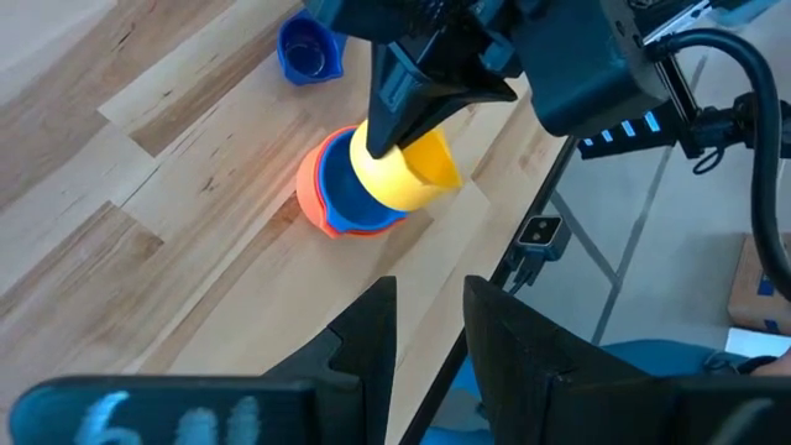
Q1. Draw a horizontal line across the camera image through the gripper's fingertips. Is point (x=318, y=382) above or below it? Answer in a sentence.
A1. Point (x=318, y=382) appears below the gripper's fingertips in the camera image.

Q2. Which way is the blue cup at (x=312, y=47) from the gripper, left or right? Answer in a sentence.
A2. From the hand's current position, the blue cup at (x=312, y=47) is to the left.

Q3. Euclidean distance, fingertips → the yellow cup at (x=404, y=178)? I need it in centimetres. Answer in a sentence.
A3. The gap from the gripper tips to the yellow cup at (x=404, y=178) is around 13.7 cm.

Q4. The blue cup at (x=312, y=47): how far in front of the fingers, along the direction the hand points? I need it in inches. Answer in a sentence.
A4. Only counting the approach direction, the blue cup at (x=312, y=47) is forward of the fingertip plane by 10.7 in.

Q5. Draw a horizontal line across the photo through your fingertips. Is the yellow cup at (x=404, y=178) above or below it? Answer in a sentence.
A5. The yellow cup at (x=404, y=178) appears above the fingertips in the photo.

